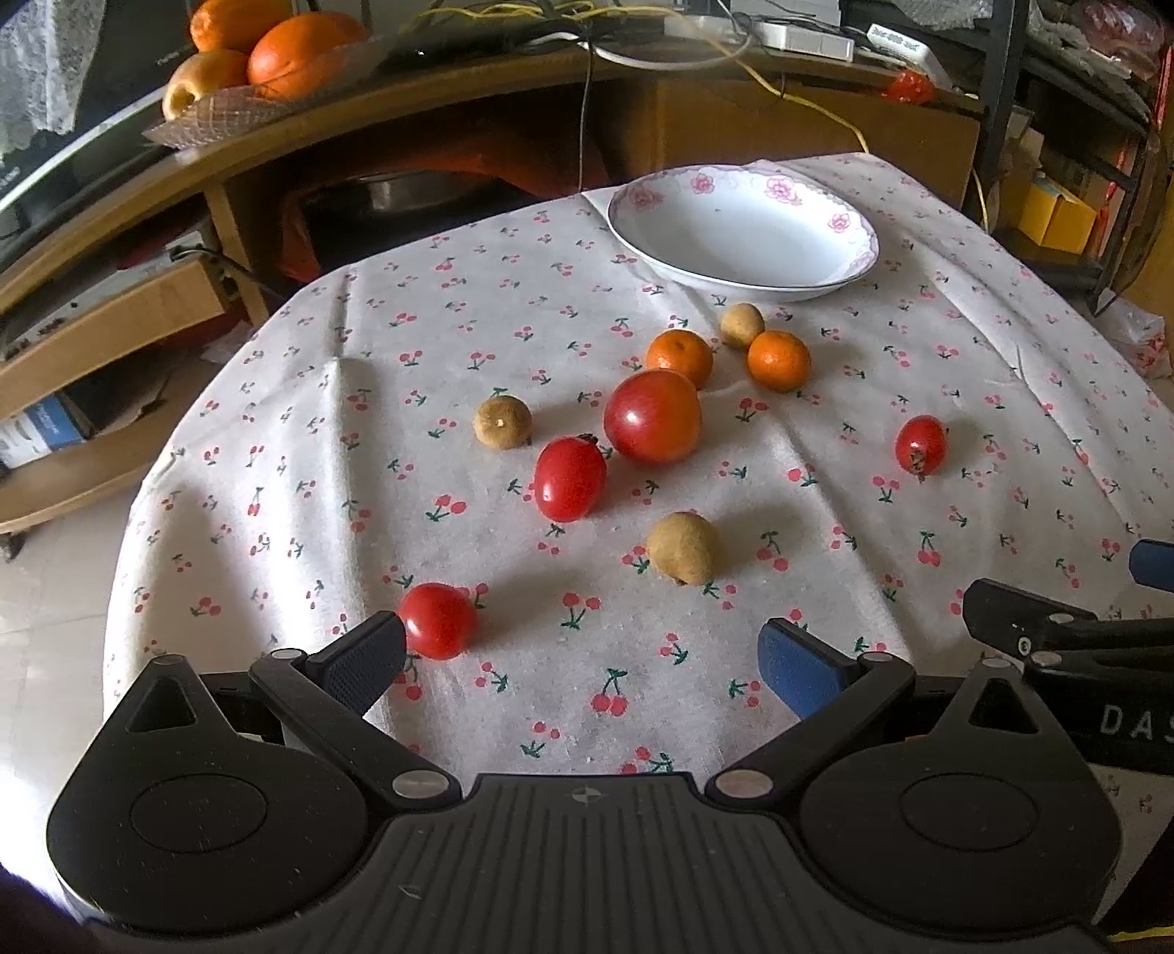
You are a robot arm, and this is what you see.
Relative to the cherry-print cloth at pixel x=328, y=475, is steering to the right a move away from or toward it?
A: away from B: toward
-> A
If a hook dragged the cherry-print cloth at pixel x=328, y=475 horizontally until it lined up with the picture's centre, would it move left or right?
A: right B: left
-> A
